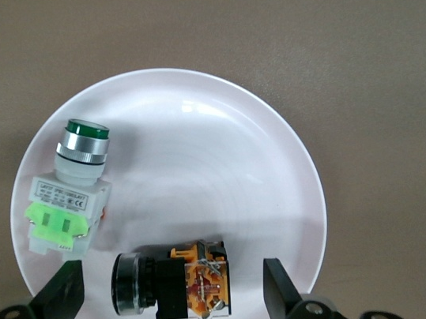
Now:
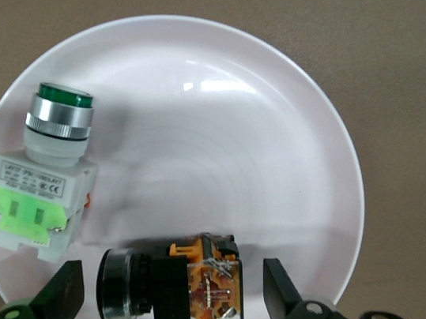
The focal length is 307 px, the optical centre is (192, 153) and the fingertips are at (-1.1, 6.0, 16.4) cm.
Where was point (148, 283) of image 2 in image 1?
[153, 280]
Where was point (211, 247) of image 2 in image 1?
[204, 251]
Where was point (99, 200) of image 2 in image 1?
[113, 212]
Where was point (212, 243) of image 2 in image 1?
[205, 248]
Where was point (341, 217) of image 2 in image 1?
[309, 222]
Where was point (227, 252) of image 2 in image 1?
[217, 254]
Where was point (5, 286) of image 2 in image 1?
[33, 283]
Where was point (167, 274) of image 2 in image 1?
[168, 273]
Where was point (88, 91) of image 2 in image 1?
[105, 124]
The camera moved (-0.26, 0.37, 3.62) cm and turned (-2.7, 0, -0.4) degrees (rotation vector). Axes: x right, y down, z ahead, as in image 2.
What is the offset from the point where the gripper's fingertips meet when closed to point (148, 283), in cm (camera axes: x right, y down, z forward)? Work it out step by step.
Same point in image 1: (153, 280)
Lens distortion: small
Corrected for the turn = (153, 280) rotated by (2.7, 0, 0.4) degrees = (153, 263)
Parallax in y = 263 - 283 = -20 px
Pixels from centre = 263 - 153 = 110 px
Depth = (focal length · move down - pixels from centre · move ahead) / parallax = (307 · 0.37 - 110 · 3.62) / (-20) = (113.59 - 398.2) / (-20) = -284.61 / (-20) = 14.2 cm
Right of the camera = (x - centre x) · depth / focal length = (148 - 192) · 14.2 / 307 = -2.0 cm
Down from the camera = (y - centre y) · depth / focal length = (283 - 153) · 14.2 / 307 = 6.0 cm
Offset = (right, down, depth) - fingertips = (-2.0, 6.0, 14.2) - (-1.1, 6.0, 16.4) = (-0.9, 0.0, -2.2) cm
Between the fingers? yes
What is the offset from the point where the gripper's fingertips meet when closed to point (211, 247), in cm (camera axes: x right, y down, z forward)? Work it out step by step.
Same point in image 1: (204, 251)
Lens distortion: small
Corrected for the turn = (204, 251) rotated by (2.7, 0, 0.4) degrees = (203, 235)
Parallax in y = 235 - 247 = -12 px
Pixels from centre = 235 - 153 = 82 px
Depth = (focal length · move down - pixels from centre · move ahead) / parallax = (307 · 0.37 - 82 · 3.62) / (-12) = (113.59 - 296.84) / (-12) = -183.25 / (-12) = 15.3 cm
Right of the camera = (x - centre x) · depth / focal length = (211 - 192) · 15.3 / 307 = 0.9 cm
Down from the camera = (y - centre y) · depth / focal length = (247 - 153) · 15.3 / 307 = 4.7 cm
Offset = (right, down, depth) - fingertips = (0.9, 4.7, 15.3) - (-1.1, 6.0, 16.4) = (2.0, -1.3, -1.1) cm
Between the fingers? maybe
